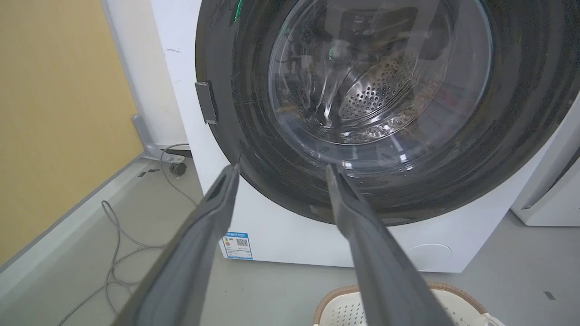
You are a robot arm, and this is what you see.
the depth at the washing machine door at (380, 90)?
Maybe 36.5 cm.
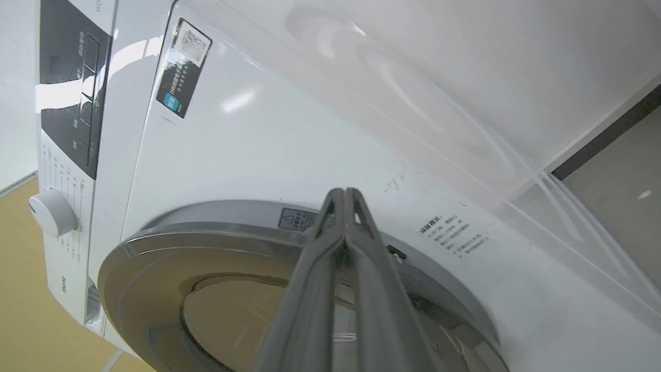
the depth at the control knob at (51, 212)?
Maybe 30.6 cm.
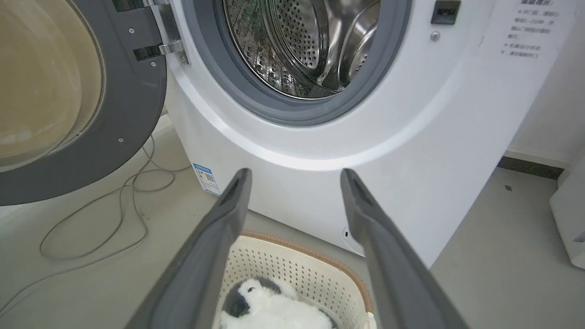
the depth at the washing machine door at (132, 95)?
Maybe 38.8 cm.
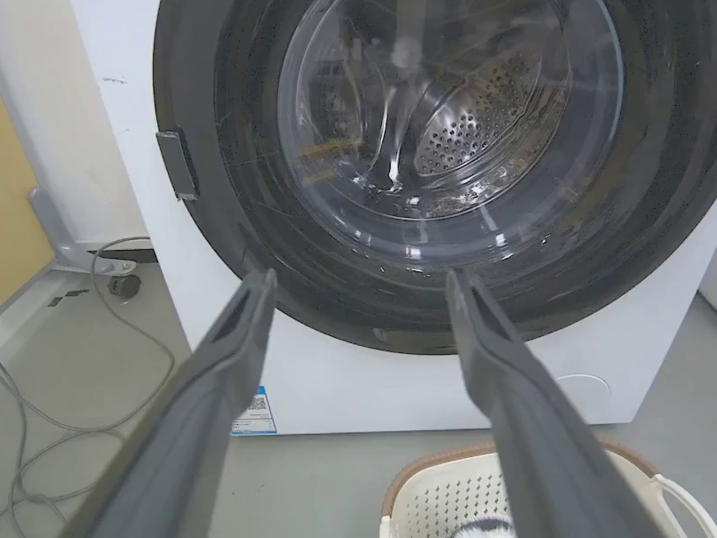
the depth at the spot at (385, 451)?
Maybe 64.8 cm.
